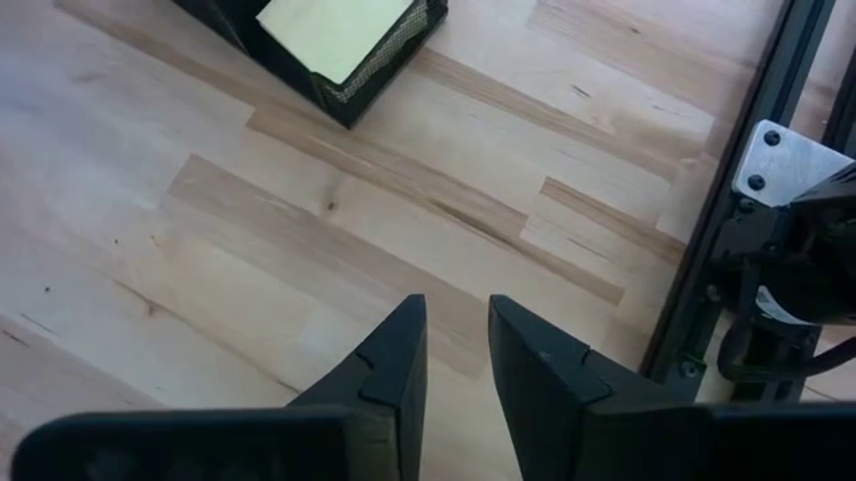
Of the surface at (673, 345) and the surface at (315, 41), the surface at (315, 41) is higher.
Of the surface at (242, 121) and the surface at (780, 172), the surface at (242, 121) is lower.
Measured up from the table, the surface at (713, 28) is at 0.0 cm.
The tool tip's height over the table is 15.1 cm.
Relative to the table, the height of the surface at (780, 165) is 2.7 cm.
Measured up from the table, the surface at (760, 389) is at 1.9 cm.
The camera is 26.1 cm above the table.
